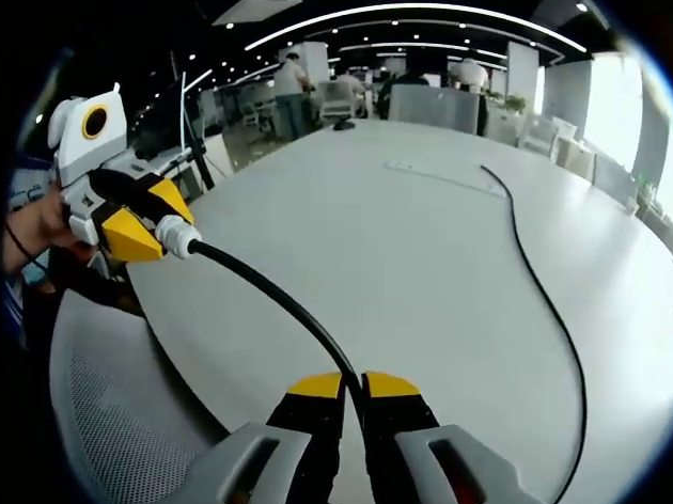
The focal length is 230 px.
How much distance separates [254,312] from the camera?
26.1 cm

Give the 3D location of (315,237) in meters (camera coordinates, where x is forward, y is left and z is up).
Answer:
(0.352, 0.032, 0.023)

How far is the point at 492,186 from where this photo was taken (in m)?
0.427

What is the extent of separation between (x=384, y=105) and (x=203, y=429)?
2.752 meters

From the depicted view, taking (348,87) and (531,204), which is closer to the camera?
(531,204)

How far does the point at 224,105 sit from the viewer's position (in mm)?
4106

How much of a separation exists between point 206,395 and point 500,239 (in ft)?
1.522

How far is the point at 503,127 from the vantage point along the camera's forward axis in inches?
81.18

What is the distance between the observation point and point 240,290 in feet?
0.951

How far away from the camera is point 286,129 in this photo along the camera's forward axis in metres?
3.383

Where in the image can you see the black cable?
[276,294]

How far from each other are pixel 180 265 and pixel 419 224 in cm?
43.3

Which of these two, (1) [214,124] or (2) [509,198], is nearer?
(2) [509,198]

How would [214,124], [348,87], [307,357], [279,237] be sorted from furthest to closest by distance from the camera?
[214,124] > [348,87] > [279,237] > [307,357]

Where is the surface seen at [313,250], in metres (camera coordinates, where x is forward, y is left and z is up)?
(0.330, 0.033, 0.002)

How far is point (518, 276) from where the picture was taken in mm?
241

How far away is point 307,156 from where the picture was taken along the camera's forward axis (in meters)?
0.658

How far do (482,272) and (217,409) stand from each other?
36.2 cm
